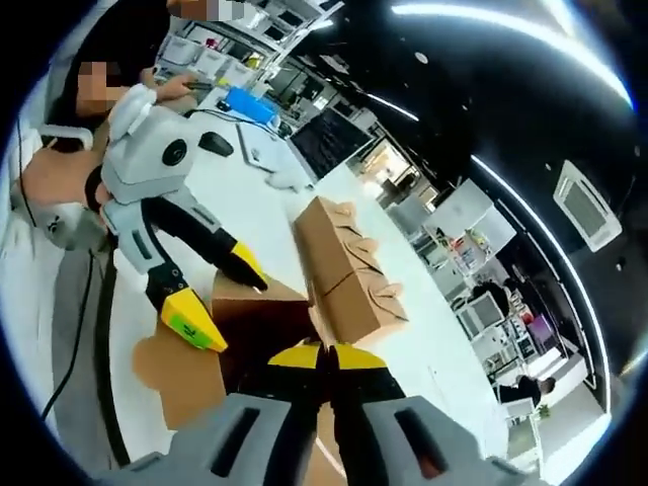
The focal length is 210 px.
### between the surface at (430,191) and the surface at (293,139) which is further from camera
The surface at (430,191), it's more distant.

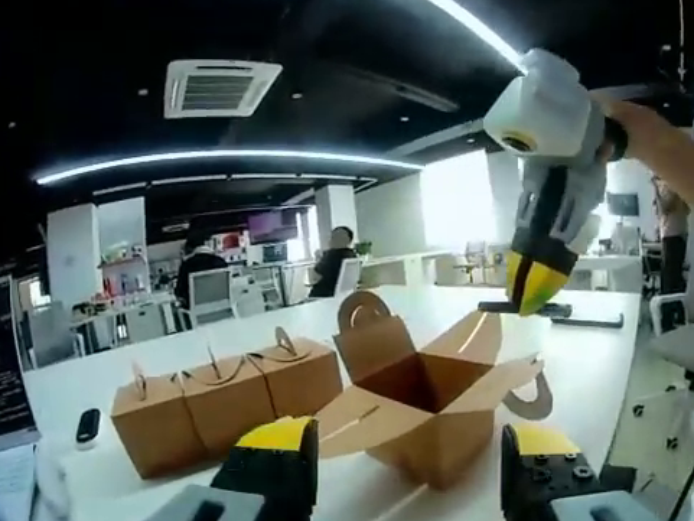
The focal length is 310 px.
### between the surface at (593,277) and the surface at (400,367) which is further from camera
The surface at (593,277), it's more distant.

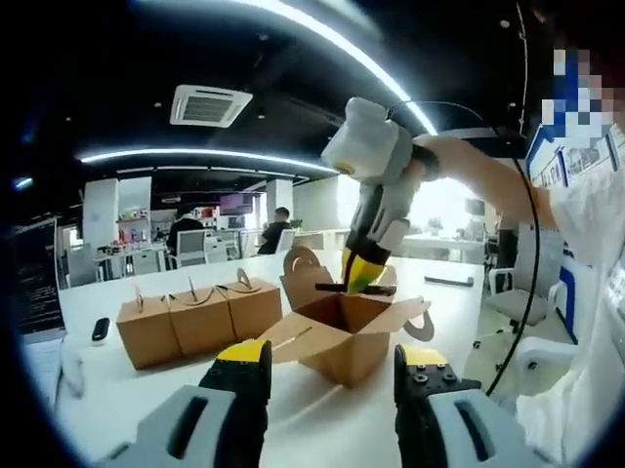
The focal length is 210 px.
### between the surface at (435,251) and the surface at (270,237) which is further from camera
The surface at (270,237), it's more distant.

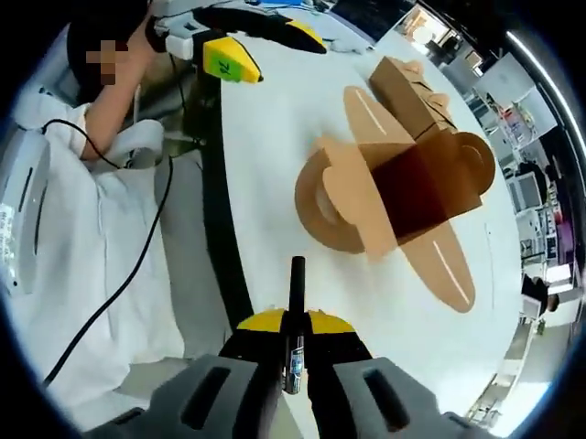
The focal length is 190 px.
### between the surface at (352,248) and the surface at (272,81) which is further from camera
The surface at (272,81), it's more distant.

